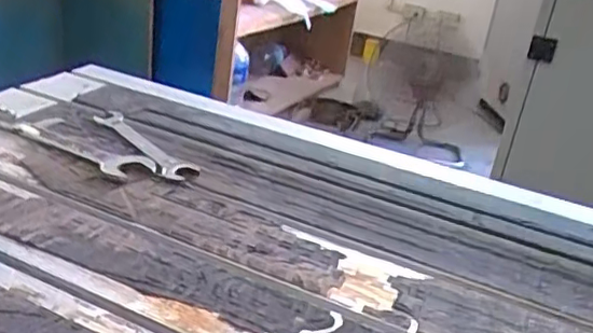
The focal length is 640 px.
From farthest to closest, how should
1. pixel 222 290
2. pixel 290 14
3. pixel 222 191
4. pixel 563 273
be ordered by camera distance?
pixel 290 14
pixel 222 191
pixel 563 273
pixel 222 290

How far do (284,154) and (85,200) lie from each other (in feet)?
0.830

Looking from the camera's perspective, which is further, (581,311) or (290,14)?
(290,14)

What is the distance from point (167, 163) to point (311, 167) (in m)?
0.167

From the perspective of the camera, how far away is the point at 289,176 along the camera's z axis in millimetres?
733

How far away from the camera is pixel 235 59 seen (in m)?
2.528

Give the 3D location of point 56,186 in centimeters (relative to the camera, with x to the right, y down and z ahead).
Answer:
(-24.1, 2.1, 63.8)

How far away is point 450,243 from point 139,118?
0.427 m

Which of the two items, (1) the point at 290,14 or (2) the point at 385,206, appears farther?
(1) the point at 290,14

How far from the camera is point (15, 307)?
1.530ft

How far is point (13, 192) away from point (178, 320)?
248 millimetres

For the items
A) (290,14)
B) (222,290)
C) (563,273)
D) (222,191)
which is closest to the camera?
(222,290)

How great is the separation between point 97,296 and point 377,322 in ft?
0.726

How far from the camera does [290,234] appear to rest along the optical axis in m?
0.616

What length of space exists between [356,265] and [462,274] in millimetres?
101

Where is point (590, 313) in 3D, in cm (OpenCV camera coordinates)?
(25.4, 12.7, 56.2)

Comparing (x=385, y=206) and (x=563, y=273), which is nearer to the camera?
(x=563, y=273)

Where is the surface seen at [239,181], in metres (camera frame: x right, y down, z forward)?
(-0.062, 0.017, 0.701)

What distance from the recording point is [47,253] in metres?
0.534

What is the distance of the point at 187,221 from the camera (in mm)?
608

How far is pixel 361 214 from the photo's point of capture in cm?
67.1

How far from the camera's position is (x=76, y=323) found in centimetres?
46.4

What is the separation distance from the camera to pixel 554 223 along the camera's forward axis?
70.8cm
